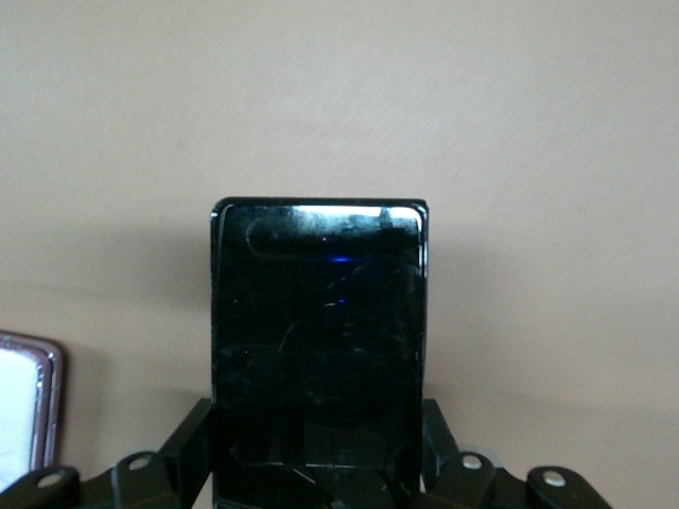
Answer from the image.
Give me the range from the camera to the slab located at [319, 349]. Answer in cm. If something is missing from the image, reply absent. 12.9
